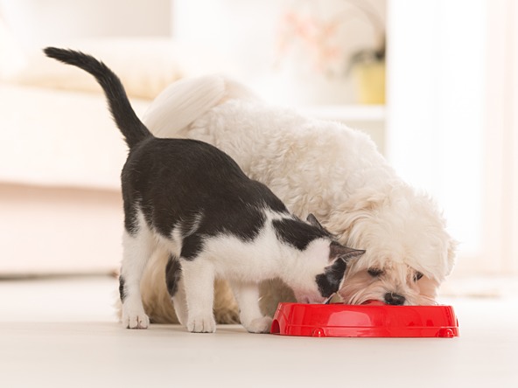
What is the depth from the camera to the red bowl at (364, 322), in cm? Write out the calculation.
Edges: (273, 319), (458, 322)
Actual size parallel to the image plane ≈ 19.5 cm
Size in pixels = √((458 - 273)² + (322 - 319)²) = 185 px
Focal length ≈ 1770 px
Distance from the camera = focal length × actual size / size in pixels = 1770 × 19.5 / 185 = 186.6 cm
